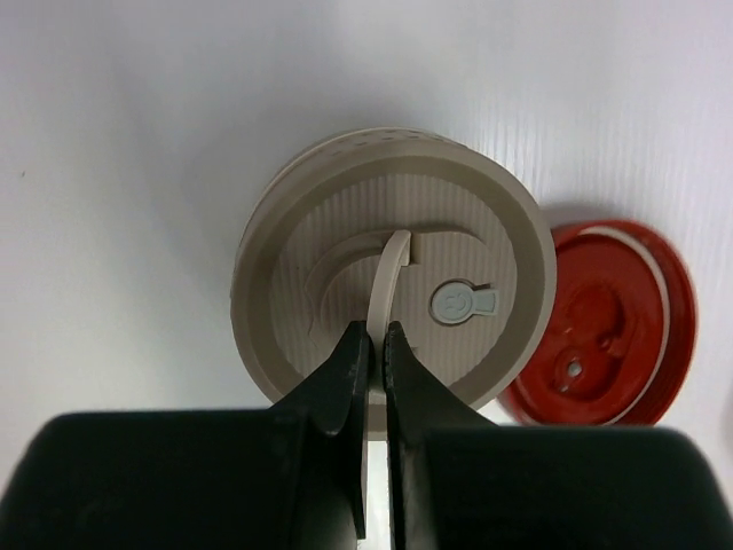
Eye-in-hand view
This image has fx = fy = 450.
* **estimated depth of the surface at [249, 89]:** 17.5 centimetres
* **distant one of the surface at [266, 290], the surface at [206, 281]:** The surface at [206, 281]
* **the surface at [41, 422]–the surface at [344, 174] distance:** 19.2 centimetres
